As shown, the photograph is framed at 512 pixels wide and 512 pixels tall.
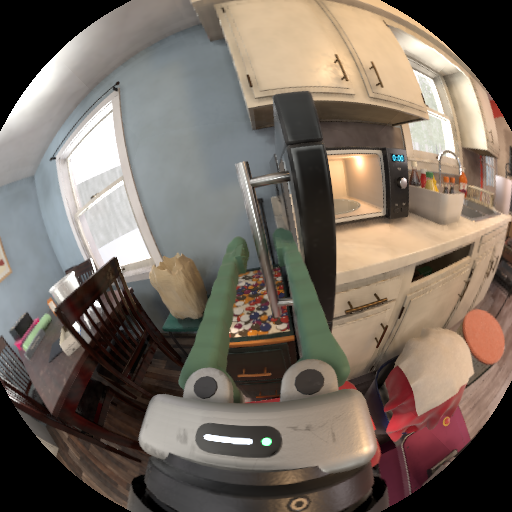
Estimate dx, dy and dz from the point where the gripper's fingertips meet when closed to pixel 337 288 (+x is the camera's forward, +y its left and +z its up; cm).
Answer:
(21.3, -19.7, -9.2)

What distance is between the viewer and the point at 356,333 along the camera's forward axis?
464 mm

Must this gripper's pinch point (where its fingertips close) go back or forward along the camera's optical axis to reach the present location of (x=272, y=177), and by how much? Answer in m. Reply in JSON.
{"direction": "back", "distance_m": 0.041}

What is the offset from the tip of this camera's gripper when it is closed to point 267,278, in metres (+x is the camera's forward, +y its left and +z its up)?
(0.004, -0.007, -0.035)

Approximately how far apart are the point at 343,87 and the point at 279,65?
9.33 inches

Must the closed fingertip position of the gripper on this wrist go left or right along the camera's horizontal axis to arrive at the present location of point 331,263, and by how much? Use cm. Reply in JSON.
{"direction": "right", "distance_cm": 6.0}

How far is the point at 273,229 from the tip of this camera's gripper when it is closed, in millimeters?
793

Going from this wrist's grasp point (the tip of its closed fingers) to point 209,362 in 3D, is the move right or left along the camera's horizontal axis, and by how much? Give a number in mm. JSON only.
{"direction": "left", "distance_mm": 23}

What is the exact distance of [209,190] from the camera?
857mm

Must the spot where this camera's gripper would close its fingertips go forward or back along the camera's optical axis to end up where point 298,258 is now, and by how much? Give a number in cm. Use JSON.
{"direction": "back", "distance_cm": 5.7}

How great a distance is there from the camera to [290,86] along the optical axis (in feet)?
1.19

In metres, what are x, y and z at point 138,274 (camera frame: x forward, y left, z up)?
(1.112, 0.914, -0.144)

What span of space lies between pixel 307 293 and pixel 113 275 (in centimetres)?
92.6

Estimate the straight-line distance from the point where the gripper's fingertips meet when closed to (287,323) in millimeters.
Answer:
457

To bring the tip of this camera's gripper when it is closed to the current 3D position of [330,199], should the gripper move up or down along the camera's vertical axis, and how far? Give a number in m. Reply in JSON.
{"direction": "up", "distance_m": 0.030}

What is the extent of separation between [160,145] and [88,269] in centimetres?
130.3

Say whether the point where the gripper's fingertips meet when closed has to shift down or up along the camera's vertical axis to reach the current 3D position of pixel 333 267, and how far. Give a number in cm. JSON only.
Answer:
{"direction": "down", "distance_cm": 2.2}

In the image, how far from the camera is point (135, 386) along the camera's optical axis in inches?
22.99

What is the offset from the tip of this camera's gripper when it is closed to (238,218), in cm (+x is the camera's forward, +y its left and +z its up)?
(75.3, 10.1, 19.5)

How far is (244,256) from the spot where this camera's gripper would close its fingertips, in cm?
2.9
